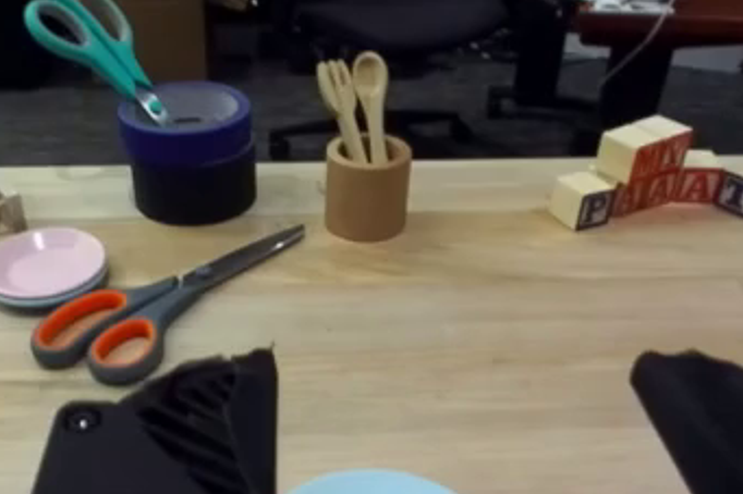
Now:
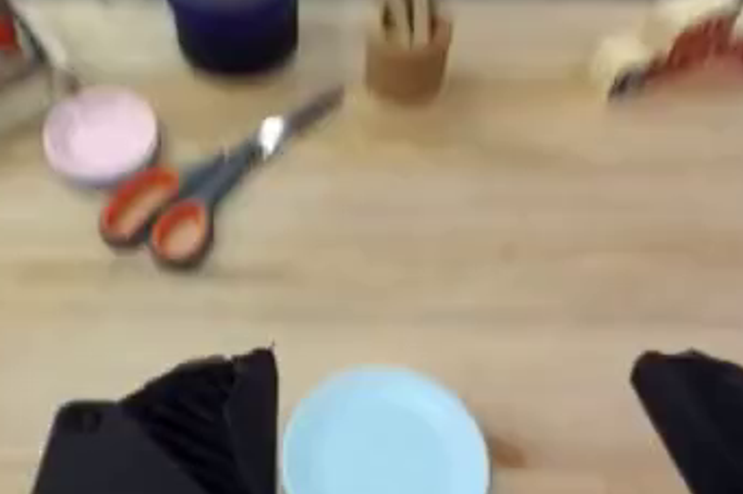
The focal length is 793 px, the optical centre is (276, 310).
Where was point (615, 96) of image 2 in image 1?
[582, 228]
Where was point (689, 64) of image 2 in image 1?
[650, 204]
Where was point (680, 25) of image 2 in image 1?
[635, 147]
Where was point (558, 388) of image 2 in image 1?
[584, 489]
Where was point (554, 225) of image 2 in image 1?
[543, 333]
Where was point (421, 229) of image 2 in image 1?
[397, 341]
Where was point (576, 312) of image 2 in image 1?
[586, 411]
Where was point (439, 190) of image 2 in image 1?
[412, 307]
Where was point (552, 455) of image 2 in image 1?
out of view
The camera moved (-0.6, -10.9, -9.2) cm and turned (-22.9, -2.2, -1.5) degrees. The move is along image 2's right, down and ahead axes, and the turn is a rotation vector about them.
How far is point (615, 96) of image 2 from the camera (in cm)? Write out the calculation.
Same point in image 1: (582, 228)
Lens distortion: small
Corrected for the turn = (582, 228) rotated by (22.9, 2.2, 1.5) degrees = (669, -120)
Parallax in y = -120 - 96 = -216 px
Pixels from centre = -120 - 310 = -430 px
Depth = (focal length * move down - pixels from centre * move ahead) / parallax = (793 * (-10.9) - (-430) * (-9.2)) / (-216) = (-8643.7 - 3956) / (-216) = -12599.7 / (-216) = 58.3 cm
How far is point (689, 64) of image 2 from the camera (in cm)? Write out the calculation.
Same point in image 1: (650, 204)
Lens distortion: small
Corrected for the turn = (650, 204) rotated by (22.9, 2.2, 1.5) degrees = (756, -151)
Parallax in y = -151 - 64 = -215 px
Pixels from centre = -151 - 310 = -461 px
Depth = (focal length * move down - pixels from centre * move ahead) / parallax = (793 * (-10.9) - (-461) * (-9.2)) / (-215) = (-8643.7 - 4241.2) / (-215) = -12884.9 / (-215) = 59.9 cm
